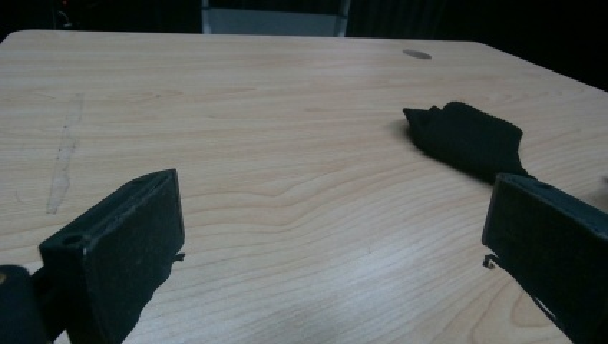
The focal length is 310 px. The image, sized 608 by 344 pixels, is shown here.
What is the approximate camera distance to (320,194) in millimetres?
208

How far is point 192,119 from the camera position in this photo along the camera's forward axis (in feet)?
0.859

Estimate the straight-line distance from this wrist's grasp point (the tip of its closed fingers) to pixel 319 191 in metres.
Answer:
0.096

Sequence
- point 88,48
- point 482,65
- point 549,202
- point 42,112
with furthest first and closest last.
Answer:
point 482,65, point 88,48, point 42,112, point 549,202

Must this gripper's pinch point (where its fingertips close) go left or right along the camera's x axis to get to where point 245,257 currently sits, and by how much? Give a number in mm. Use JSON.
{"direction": "left", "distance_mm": 40}

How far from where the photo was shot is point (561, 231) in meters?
0.067

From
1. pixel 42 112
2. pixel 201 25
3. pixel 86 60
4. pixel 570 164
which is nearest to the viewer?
pixel 42 112

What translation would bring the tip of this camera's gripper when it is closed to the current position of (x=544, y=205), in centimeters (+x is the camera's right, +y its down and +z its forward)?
(4.6, 0.0, -4.2)

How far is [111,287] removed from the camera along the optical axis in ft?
0.199

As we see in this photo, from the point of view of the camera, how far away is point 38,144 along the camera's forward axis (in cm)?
21.0

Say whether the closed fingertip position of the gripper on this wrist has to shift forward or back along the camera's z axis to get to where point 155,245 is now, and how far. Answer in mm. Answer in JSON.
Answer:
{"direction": "back", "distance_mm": 38}

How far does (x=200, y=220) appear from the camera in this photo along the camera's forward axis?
6.92 inches

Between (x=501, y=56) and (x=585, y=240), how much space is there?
68.5cm

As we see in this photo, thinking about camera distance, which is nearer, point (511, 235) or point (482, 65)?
point (511, 235)

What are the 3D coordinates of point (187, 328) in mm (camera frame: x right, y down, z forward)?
(-49, 65, 128)

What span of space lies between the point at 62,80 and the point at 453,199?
1.160ft

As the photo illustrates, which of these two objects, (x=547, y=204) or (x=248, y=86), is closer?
(x=547, y=204)

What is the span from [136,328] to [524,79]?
0.599 metres

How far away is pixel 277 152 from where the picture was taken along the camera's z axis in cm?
24.0

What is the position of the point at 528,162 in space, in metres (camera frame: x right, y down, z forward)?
(0.203, -0.009, 0.279)

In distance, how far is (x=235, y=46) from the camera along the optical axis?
1.430 feet

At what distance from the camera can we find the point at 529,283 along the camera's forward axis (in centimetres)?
7.5

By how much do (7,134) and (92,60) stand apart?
15.4cm

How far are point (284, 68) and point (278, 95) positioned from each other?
0.085 metres

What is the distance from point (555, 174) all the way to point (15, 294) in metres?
0.346

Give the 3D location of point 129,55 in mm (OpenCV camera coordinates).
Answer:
(-203, -137, 360)
